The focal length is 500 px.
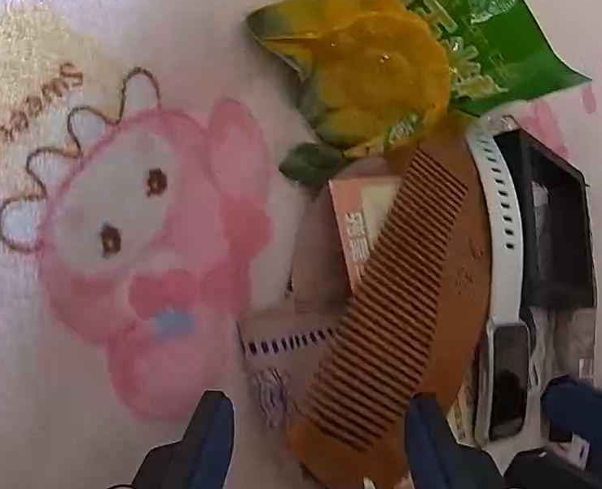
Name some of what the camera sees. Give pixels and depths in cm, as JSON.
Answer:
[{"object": "wooden comb", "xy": [400, 309], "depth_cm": 14.4}]

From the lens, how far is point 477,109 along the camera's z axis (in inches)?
7.21

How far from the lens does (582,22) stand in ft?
0.973

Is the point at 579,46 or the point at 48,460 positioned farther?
the point at 579,46

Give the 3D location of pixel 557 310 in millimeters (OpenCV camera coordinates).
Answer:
(124, 30, 217)

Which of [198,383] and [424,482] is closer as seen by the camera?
[424,482]

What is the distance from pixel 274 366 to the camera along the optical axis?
0.131m

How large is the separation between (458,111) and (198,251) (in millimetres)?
116

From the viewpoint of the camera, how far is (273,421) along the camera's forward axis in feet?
0.420

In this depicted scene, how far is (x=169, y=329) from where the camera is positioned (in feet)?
0.374

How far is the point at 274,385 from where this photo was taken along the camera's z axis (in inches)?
5.10

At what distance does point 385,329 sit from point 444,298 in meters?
0.025

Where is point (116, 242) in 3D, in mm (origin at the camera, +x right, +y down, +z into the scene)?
(-42, -1, 107)

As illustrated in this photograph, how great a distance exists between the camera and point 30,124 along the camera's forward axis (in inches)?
3.75

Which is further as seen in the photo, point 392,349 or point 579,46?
point 579,46

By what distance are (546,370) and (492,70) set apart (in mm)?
141

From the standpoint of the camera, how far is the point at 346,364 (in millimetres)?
133

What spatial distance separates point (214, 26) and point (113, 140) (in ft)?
0.152
